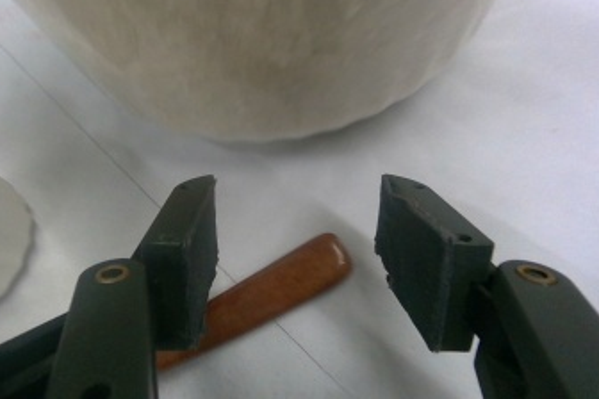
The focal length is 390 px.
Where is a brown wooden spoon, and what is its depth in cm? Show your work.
Pixel: (261, 296)
Edges: (237, 284), (261, 325)
Apparent size = sqrt((261 - 237)^2 + (325 - 284)^2) = 48 px
True size: about 1.5 cm
Distance = focal length * true size / apparent size = 390 * 1.5 / 48 = 12.2 cm
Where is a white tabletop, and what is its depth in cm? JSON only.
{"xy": [564, 139], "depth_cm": 13.1}
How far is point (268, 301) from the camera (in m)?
0.119
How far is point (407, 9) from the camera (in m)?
0.088
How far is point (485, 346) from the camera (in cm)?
6.8
